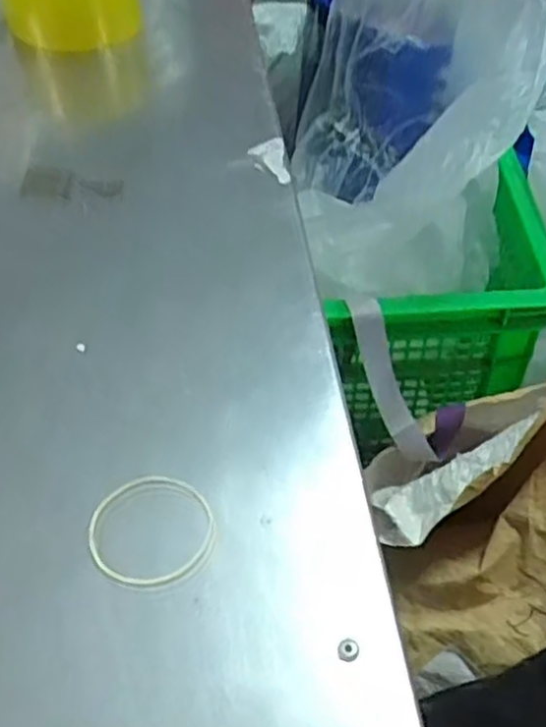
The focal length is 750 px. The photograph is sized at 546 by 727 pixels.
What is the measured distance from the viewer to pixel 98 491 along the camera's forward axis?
0.364 meters

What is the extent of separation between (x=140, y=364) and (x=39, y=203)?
6.28 inches

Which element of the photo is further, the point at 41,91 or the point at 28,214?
the point at 41,91

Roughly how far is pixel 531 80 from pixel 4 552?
0.569 metres

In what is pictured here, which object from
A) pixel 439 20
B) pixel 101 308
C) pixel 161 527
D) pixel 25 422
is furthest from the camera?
pixel 439 20

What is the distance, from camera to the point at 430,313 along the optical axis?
28.31 inches

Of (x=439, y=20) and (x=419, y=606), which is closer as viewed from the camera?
(x=419, y=606)

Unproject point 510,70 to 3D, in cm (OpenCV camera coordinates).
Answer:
(21.5, -26.2, 68.9)

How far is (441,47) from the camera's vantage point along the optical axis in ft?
2.669

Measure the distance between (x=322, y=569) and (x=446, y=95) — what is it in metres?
0.681

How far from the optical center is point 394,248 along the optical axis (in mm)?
676

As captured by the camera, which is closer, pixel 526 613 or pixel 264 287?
pixel 264 287

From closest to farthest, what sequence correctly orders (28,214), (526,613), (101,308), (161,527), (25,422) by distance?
(161,527) < (25,422) < (101,308) < (28,214) < (526,613)

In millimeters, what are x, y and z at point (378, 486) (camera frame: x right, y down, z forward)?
(110, 129, 763)

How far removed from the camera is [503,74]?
0.690 m

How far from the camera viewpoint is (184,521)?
1.140 ft

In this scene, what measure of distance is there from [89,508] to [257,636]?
0.340ft

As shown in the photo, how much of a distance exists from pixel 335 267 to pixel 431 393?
0.229 meters

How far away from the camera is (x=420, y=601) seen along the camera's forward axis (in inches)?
27.58

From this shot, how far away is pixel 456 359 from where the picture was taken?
2.517 feet

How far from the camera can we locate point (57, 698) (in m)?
0.295

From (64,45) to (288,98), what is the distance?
1.714 ft

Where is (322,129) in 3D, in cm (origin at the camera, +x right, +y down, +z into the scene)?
(5.9, -26.5, 89.2)
